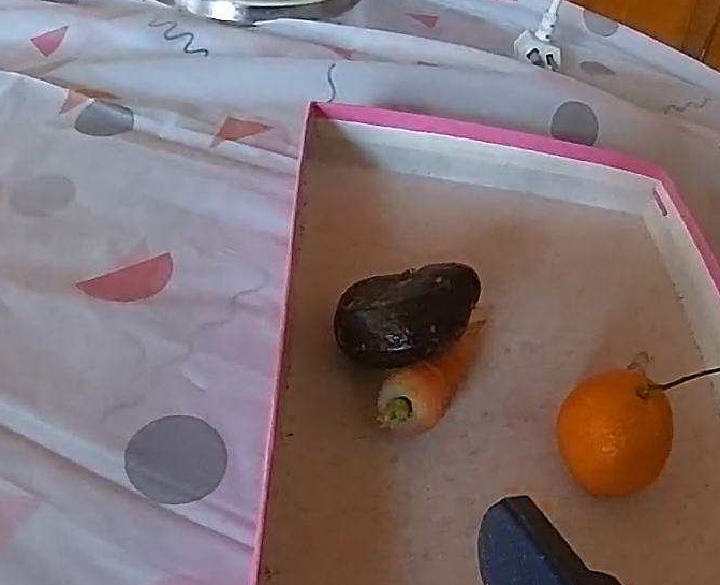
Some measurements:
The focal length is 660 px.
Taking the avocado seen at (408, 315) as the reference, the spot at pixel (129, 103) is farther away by 12.0 cm.
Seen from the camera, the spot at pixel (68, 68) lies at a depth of 33.9 cm.
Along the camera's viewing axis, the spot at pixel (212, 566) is 16.7 cm out.
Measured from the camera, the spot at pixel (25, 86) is 31.3 cm away.
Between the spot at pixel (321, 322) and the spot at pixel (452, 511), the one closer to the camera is the spot at pixel (452, 511).
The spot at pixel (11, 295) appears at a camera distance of 21.9 cm.
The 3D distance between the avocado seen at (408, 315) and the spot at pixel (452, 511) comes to 6.1 cm.
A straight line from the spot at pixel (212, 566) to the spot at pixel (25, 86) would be 27.7 cm long.
